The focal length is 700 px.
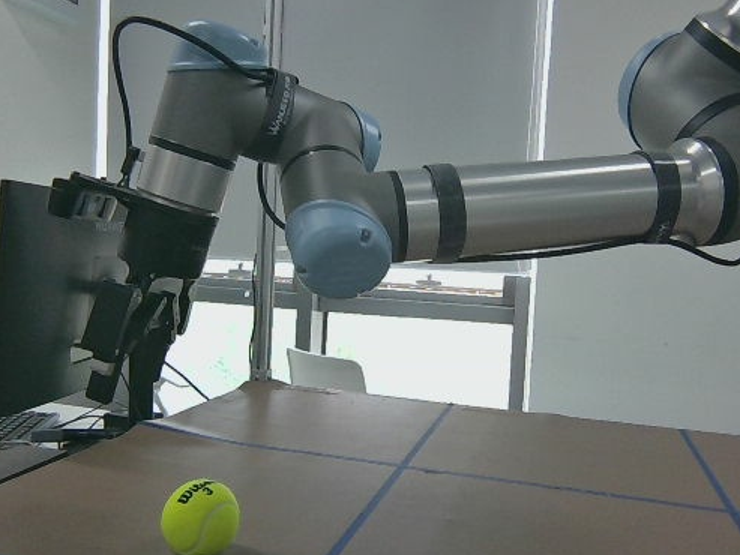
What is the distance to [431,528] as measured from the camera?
2.352ft

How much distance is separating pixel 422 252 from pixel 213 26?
9.60 inches

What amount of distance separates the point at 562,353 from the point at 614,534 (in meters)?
1.766

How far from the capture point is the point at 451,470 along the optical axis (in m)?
0.903

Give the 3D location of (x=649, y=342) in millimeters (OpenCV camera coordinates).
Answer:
(949, 222, 2356)

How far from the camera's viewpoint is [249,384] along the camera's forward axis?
52.65 inches

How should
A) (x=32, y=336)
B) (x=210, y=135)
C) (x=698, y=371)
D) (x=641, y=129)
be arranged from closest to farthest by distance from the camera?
(x=210, y=135) → (x=641, y=129) → (x=32, y=336) → (x=698, y=371)

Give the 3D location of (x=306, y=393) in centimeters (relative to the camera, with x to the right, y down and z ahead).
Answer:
(-11.7, 21.5, 129.2)

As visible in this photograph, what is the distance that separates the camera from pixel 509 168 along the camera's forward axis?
54.3 cm

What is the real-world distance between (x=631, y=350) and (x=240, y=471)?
1.842 meters

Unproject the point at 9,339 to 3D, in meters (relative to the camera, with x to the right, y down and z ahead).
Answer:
(-0.470, 0.081, 0.916)

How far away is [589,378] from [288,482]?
1.807 meters

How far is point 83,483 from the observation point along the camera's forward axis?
78.9cm

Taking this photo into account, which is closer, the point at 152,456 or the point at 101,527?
the point at 101,527

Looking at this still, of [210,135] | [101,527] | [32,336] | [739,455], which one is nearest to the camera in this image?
[210,135]

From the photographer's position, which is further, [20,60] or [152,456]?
[20,60]

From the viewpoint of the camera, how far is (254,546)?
2.153ft

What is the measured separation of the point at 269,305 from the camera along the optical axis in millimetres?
1386

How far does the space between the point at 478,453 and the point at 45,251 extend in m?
0.668

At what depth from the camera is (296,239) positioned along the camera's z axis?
1.659 ft

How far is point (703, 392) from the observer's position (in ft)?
7.572

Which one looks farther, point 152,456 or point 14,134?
point 14,134

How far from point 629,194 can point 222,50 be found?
13.19 inches
